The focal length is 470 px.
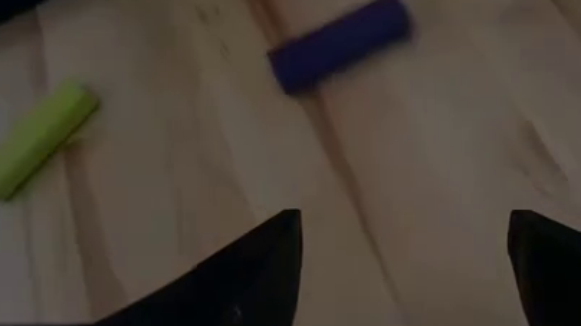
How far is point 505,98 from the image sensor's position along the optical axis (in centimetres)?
20.5

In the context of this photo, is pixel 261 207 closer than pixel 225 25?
Yes

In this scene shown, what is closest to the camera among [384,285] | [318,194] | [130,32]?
[384,285]

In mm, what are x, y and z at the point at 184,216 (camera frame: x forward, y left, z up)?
(237, 50, -26)

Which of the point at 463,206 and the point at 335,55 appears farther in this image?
the point at 335,55

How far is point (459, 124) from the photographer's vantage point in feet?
0.683

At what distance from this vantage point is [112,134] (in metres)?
0.269

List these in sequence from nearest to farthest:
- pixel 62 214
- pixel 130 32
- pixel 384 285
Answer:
pixel 384 285 → pixel 62 214 → pixel 130 32

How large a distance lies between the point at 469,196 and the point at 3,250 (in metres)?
0.236

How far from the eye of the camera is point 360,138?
8.73 inches

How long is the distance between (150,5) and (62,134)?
0.301 ft

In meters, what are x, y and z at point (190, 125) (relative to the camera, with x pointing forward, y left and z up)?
(0.255, 0.051, 0.020)

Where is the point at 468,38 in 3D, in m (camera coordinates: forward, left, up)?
(0.222, -0.089, 0.063)

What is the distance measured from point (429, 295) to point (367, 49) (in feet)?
0.400

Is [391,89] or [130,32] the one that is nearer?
[391,89]

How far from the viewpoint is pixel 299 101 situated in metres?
0.239

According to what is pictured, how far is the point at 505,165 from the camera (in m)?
0.195

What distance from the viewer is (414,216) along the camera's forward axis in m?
0.200

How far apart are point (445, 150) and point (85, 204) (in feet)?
0.606

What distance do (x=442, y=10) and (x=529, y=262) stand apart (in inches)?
7.00

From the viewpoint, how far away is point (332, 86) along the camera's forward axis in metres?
0.236

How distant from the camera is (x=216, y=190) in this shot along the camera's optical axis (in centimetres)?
23.7

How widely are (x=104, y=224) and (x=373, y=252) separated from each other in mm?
137
